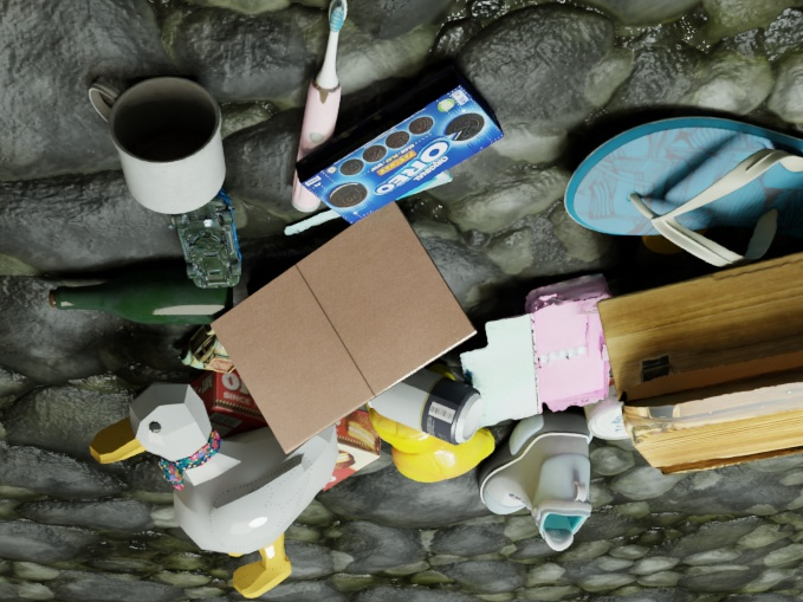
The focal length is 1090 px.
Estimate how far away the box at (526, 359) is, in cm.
115.9
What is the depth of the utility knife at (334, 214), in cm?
95.8
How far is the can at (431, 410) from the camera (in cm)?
116.2
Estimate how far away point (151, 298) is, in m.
1.013
